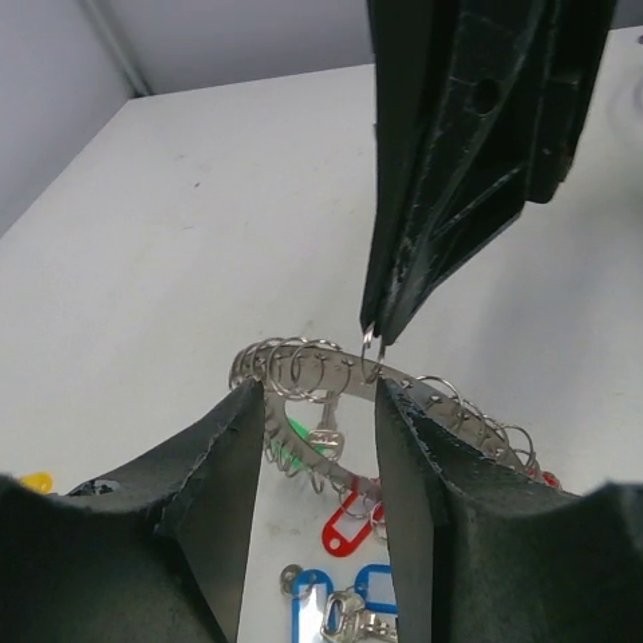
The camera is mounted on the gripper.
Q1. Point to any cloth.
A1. Cloth not found.

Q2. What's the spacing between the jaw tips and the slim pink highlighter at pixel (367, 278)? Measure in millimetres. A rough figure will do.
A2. No slim pink highlighter visible.

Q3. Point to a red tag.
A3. (354, 516)

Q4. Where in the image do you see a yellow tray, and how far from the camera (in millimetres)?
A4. Not found.

